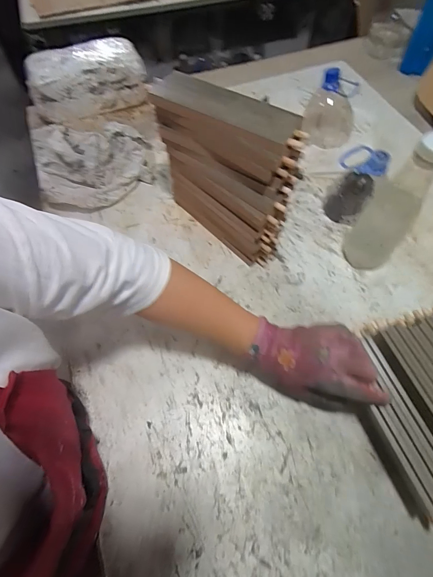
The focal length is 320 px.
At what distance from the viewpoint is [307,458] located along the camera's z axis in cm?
41.1

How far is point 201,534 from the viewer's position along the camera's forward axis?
36.9 cm

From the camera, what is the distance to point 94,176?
0.61 meters

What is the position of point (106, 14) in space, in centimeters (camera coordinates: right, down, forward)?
(-43.7, -108.6, 125.0)

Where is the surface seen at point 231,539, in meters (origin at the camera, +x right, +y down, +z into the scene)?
(0.017, 0.294, 0.369)

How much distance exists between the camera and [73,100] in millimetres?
729

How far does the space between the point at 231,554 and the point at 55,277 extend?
36.4cm

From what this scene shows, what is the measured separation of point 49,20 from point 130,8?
300mm

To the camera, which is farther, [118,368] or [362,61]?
[362,61]

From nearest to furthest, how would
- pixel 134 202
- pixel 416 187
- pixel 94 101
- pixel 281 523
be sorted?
pixel 281 523 → pixel 416 187 → pixel 134 202 → pixel 94 101

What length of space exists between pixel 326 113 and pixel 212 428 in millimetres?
696

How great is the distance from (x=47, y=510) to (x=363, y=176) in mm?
601

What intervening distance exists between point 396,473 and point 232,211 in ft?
1.36

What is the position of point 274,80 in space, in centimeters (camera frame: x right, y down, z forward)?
(16.0, -57.2, 86.7)

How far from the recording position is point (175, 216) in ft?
2.01

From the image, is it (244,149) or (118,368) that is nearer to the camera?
(244,149)

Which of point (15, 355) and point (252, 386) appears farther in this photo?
point (252, 386)

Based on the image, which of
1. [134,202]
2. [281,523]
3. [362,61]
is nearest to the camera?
[281,523]

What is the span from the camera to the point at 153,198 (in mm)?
635

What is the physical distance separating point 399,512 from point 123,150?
2.330 ft

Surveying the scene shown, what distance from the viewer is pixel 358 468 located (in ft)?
1.33

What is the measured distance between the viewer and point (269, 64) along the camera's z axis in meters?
0.94

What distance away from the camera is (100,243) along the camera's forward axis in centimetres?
30.5
